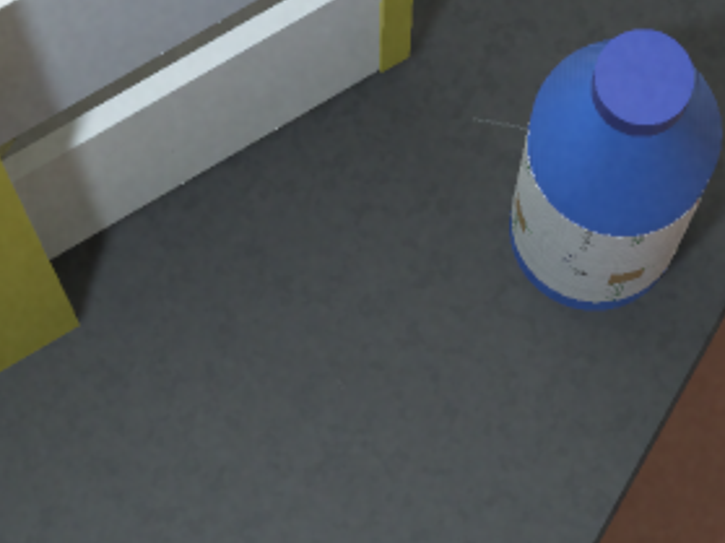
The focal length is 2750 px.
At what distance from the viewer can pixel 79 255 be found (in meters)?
1.00

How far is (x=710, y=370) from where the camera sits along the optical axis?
1665 mm

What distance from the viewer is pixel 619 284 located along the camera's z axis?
95.7cm

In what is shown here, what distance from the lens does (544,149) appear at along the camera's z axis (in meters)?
0.87

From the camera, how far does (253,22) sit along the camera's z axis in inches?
35.18

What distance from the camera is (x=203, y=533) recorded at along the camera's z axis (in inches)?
38.56

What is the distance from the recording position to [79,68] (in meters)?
0.82

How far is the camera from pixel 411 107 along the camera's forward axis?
3.329 ft
